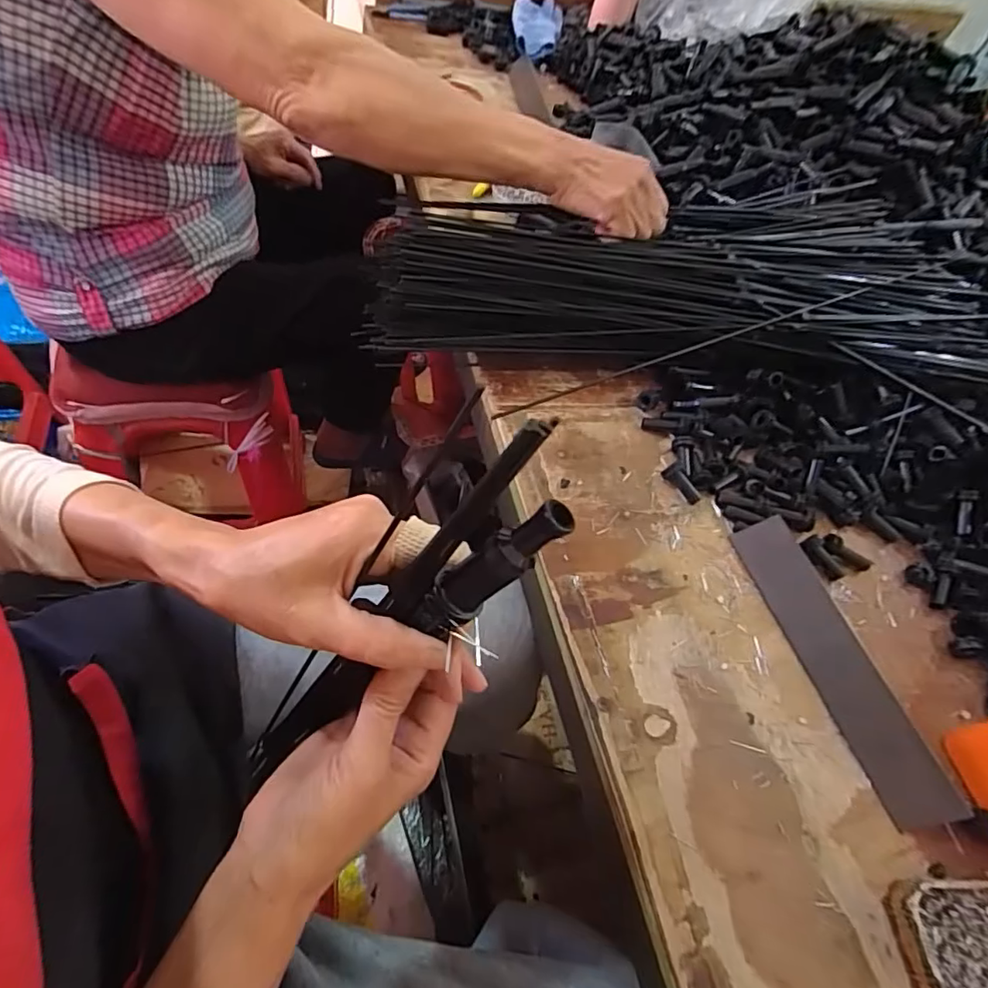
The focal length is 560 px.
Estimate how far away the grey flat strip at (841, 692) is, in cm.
39.7
